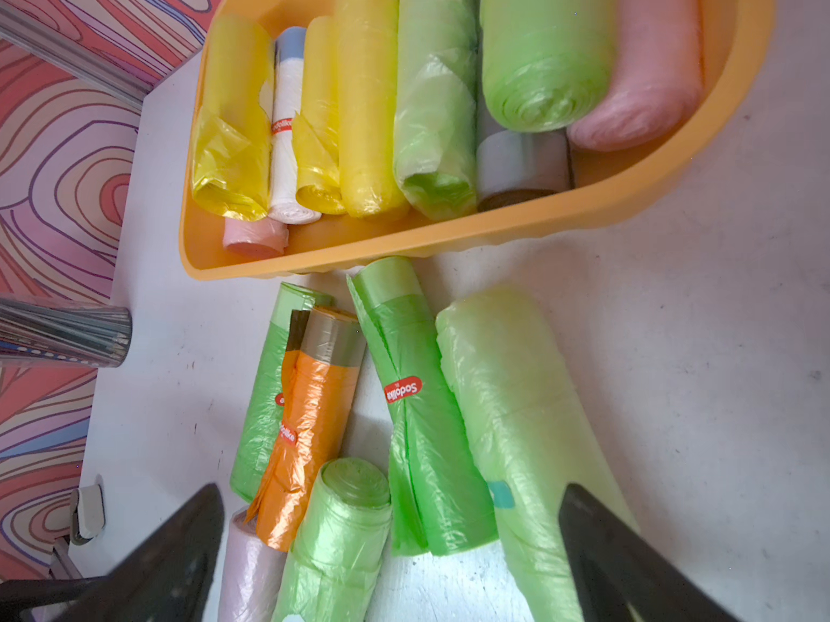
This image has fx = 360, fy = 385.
**Rotating the image by a half turn, which half holds the pale green roll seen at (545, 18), right or left?**
left

**If the pale green roll were nudged toward the picture's centre line, which way would it travel, left or right?**
left

